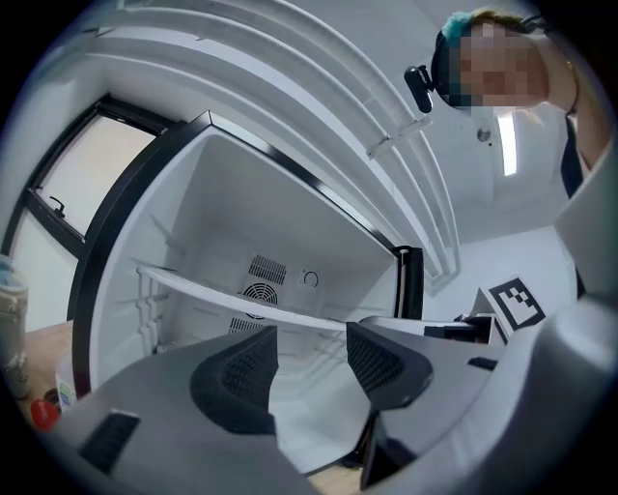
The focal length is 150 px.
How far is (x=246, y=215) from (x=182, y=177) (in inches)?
5.35

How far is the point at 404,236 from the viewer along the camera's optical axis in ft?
4.805

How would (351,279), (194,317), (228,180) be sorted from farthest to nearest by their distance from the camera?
(351,279), (194,317), (228,180)

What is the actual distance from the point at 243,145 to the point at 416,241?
1.894 m

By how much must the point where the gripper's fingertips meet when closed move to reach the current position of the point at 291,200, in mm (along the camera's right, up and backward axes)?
(-35, 118, -81)

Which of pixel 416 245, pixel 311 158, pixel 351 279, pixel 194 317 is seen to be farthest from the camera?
pixel 416 245

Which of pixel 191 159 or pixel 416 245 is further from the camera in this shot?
pixel 416 245

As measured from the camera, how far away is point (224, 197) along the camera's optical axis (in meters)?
0.201

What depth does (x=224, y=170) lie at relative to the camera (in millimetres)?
150

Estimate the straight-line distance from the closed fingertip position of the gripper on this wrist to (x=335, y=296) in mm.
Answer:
269

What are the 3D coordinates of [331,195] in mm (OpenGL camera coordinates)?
(28, 71, -191)

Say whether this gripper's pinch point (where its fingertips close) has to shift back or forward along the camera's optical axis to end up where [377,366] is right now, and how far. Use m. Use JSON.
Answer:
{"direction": "back", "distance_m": 0.053}

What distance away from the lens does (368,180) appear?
3.300ft

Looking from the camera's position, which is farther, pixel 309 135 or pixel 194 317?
pixel 309 135

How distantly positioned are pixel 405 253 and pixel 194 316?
1.461 ft

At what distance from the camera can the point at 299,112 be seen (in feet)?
2.209

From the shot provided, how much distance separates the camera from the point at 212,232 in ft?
0.898

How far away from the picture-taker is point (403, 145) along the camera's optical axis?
0.705m

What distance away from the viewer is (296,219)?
22.9 cm

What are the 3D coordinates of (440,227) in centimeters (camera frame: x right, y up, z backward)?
(134.1, 21.1, -120.9)

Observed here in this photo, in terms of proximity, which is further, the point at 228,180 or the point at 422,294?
the point at 422,294

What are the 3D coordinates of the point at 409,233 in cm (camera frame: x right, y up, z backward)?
(107.6, 15.9, -140.9)

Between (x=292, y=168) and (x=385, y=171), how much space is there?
98.0 centimetres

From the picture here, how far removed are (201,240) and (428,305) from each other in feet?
9.325

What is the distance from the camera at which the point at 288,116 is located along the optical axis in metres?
0.698

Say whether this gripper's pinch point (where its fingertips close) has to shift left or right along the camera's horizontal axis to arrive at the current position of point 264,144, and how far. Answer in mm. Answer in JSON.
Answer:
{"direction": "left", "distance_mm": 62}

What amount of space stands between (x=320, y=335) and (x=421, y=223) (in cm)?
142.5
